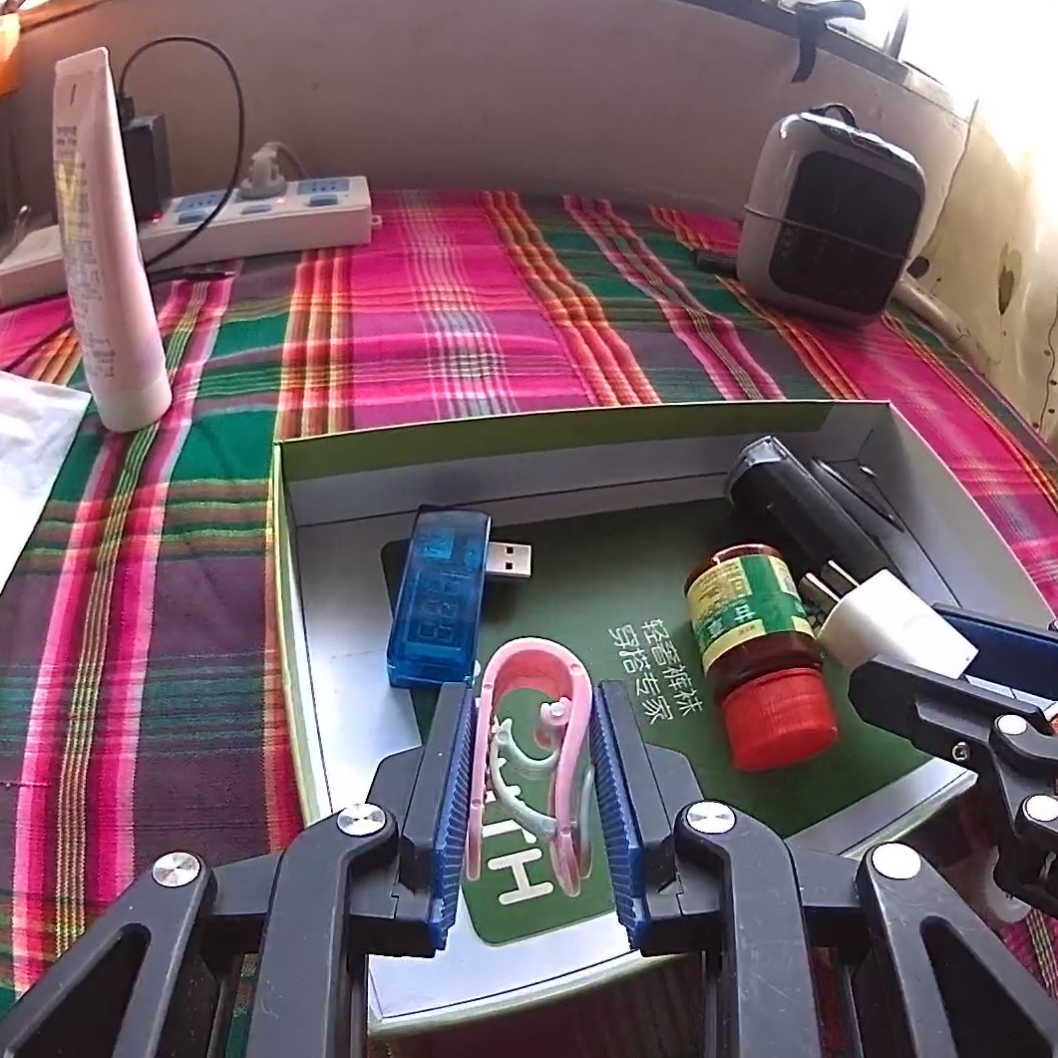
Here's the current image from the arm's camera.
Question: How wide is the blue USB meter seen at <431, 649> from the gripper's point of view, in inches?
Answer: 0.8 inches

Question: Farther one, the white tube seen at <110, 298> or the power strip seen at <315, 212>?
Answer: the power strip

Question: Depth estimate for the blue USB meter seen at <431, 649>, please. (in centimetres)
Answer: 14.7 centimetres

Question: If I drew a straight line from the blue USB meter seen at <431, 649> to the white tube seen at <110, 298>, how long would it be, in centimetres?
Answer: 16.3 centimetres

